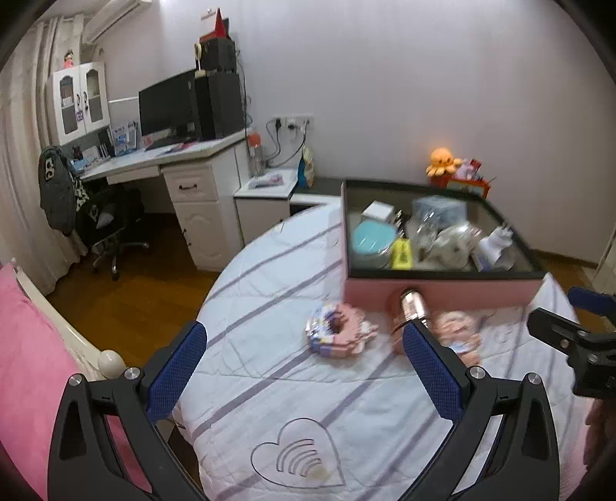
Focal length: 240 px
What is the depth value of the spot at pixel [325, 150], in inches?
52.7 inches or so.
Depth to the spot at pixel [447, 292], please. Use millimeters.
The camera is 215 millimeters from the spot at pixel [447, 292].
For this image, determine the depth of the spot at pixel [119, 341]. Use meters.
0.938 meters from the camera.
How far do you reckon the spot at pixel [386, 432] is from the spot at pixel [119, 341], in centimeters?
136.9 centimeters or so.
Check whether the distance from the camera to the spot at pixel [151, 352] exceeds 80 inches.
No.
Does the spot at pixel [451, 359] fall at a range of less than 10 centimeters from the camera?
Yes.
